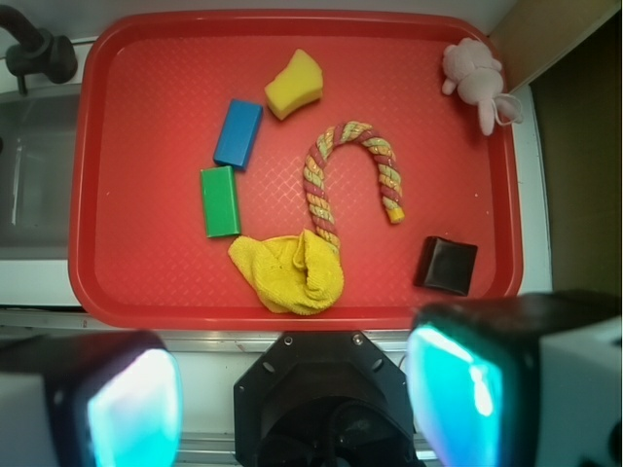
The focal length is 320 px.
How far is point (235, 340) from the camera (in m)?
0.275
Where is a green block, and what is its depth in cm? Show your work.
Location: (221, 202)
Edges: (216, 168), (223, 236)
Apparent size = √((223 - 216)² + (236 - 168)²) = 68 px
Actual size ≈ 5.9 cm
Distance = focal length × actual size / apparent size = 320 × 5.9 / 68 = 27.8 cm
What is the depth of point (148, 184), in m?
0.286
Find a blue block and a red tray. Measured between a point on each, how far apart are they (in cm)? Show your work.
Blue block: at (238, 134), depth ≈ 27.9 cm
Red tray: at (147, 282), depth ≈ 27.8 cm
Gap across the image ≈ 15.2 cm
Depth gap = 27.9 - 27.8 = 0.1 cm
Distance = √(gap across the image² + depth gap²) = √(15.2² + 0.1²) = 15.2 cm
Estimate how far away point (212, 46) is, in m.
0.300
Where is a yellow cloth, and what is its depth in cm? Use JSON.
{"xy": [289, 270], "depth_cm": 26.9}
